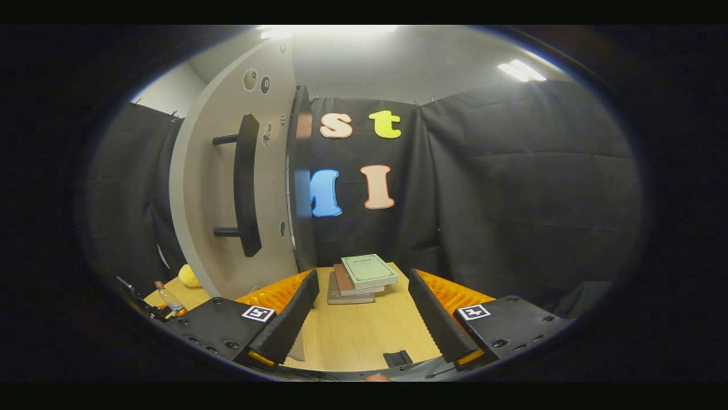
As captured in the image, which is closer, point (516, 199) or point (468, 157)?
point (516, 199)

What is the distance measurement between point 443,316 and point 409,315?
1.693ft

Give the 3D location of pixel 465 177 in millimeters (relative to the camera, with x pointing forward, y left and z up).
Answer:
(773, -453, 149)

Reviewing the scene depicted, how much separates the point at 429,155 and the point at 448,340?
1.029m

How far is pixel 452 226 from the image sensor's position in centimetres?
83.0

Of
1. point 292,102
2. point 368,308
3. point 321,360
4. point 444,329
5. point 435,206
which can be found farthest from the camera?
point 435,206

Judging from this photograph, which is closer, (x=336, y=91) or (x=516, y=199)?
(x=516, y=199)

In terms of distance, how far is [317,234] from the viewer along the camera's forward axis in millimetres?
965

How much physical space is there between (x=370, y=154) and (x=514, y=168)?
2.310 feet

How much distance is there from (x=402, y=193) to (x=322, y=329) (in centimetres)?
81.7

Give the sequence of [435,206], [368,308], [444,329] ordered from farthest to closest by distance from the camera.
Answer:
1. [435,206]
2. [368,308]
3. [444,329]

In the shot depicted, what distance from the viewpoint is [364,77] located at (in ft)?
3.244

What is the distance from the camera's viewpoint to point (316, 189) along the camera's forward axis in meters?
0.937

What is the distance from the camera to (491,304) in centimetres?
7.1

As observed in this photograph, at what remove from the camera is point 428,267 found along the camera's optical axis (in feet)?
3.218

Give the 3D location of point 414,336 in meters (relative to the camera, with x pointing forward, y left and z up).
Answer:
(0.377, -0.139, -0.386)

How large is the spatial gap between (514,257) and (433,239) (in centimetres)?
46.8

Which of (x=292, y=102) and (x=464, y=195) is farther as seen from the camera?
(x=464, y=195)

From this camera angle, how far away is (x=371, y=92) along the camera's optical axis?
39.59 inches

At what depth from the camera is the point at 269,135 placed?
259 mm

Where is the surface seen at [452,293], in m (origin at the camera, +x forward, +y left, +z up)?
(0.100, -0.057, -0.061)

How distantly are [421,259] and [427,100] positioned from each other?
1178 millimetres

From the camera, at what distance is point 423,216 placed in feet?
3.190
